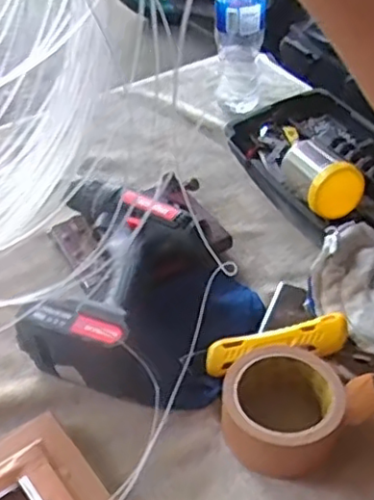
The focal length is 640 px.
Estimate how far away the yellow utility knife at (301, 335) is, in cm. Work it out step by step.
Opposite edges: (205, 364), (348, 330)
Actual size across the line of sight: about 13.2 cm
Size in pixels = sqrt((348 - 205)^2 + (364 - 330)^2) = 147 px
Depth = focal length * actual size / size in pixels = 640 * 13.2 / 147 = 57.5 cm
